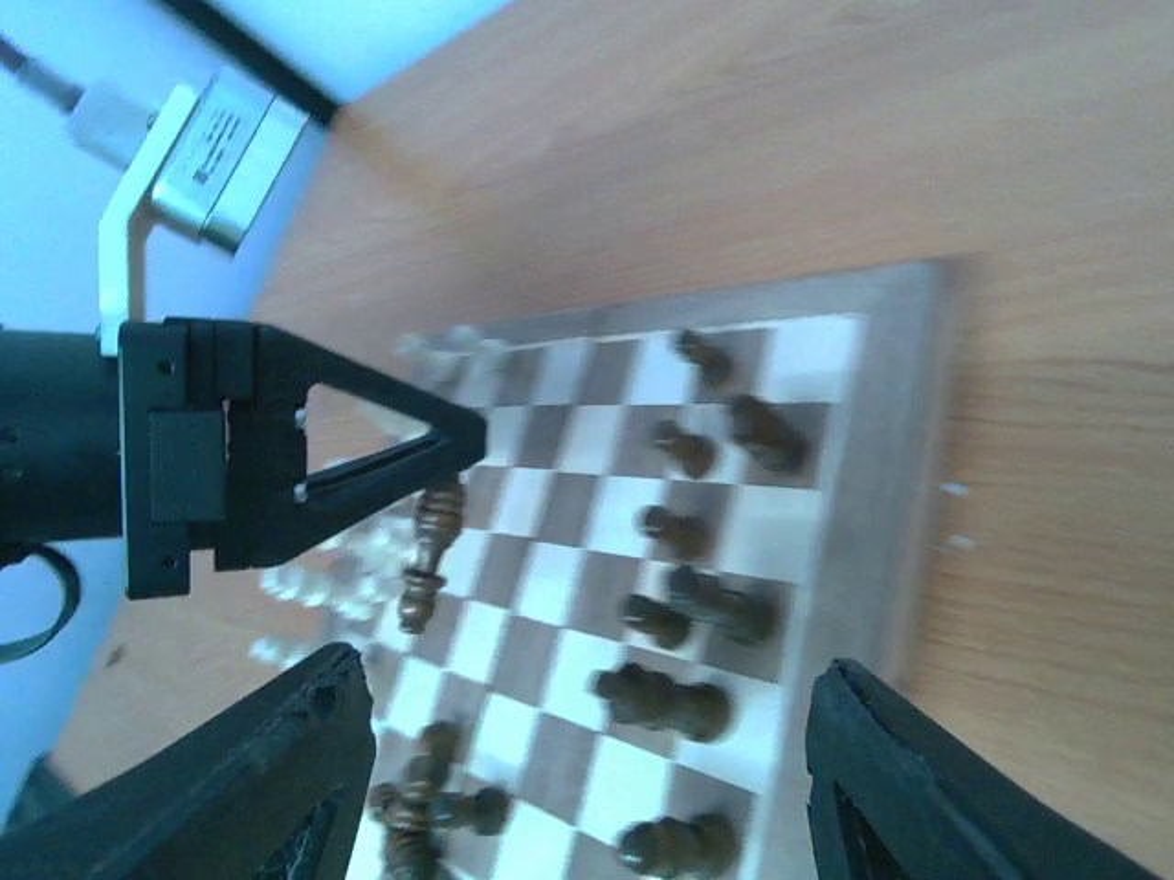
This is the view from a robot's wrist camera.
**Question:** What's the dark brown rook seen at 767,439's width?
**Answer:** 1.5 cm

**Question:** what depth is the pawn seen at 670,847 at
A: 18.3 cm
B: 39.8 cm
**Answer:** A

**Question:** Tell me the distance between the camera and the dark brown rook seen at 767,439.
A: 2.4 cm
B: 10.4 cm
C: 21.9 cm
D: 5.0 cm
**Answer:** C

